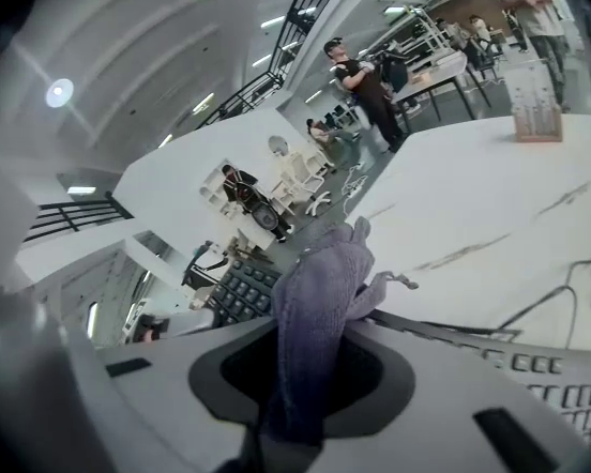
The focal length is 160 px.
Q1. Which sits further from the lens, the point at (299, 109) or the point seen at (320, 291)?
A1. point at (299, 109)

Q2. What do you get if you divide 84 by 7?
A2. 84 divided by 7 is 12.

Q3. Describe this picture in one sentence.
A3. A wide-angle view from a gripper shows a soft purple-grey item in front of it, with keyboards, a white table and several people in a large workspace beyond.

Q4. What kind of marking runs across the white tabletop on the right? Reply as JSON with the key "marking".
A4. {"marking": "marble-like veins"}

Q5. Say the depth of the point at (272, 146). Use m.
A5. 3.44

Q6. What's the distance to the point at (406, 262) from the camera position in m?
A6. 0.22

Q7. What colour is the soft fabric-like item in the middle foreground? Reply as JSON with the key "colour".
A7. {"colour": "purple-grey"}

Q8. Does the point at (194, 228) appear closer to the camera than the point at (326, 209) in this picture?
A8. No.

